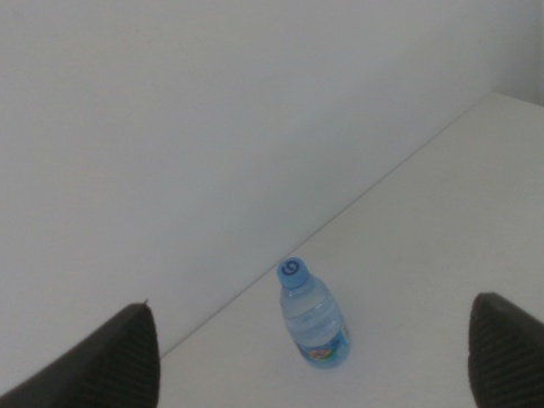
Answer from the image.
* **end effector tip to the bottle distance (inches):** 17.1
